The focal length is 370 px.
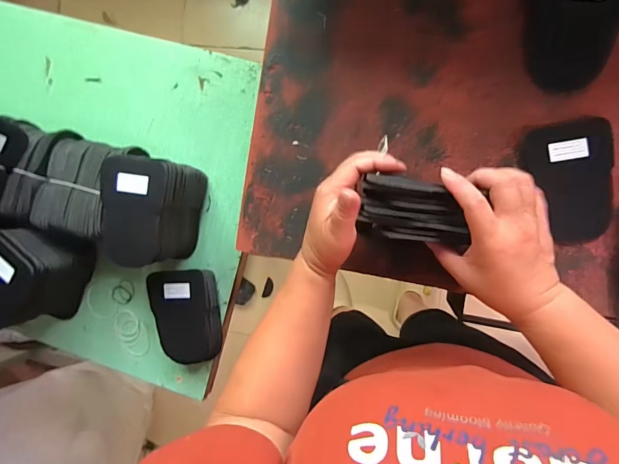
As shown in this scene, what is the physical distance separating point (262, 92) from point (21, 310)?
45.0 cm

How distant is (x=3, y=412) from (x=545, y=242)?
54.58 inches

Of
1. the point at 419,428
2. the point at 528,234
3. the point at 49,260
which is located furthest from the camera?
the point at 49,260

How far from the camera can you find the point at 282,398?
1.210 feet

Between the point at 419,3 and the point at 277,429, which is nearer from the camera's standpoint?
the point at 277,429

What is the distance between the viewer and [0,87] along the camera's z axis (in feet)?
2.045

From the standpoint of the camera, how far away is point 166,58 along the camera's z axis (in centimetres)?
57.0

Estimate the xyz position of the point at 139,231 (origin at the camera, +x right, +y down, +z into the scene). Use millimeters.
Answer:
(-214, -1, 470)

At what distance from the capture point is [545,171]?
49.9 centimetres

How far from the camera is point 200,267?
576 millimetres

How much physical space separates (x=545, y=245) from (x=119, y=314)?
59.4 centimetres

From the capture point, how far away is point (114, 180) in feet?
1.532

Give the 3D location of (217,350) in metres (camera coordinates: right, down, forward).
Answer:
(-0.142, 0.183, 0.577)

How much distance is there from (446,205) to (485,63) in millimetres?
206

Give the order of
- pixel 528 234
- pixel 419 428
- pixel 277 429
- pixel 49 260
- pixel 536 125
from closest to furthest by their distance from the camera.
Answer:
pixel 419 428
pixel 528 234
pixel 277 429
pixel 536 125
pixel 49 260

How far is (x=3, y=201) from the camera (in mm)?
516

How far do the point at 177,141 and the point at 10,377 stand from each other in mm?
1358

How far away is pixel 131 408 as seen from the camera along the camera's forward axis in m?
1.217

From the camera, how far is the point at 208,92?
0.567 meters

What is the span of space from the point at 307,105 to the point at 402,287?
89.7 cm

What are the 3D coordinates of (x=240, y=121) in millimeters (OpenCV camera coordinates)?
(-104, -167, 563)

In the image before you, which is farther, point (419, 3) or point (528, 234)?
point (419, 3)

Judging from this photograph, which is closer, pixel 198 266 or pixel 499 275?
pixel 499 275
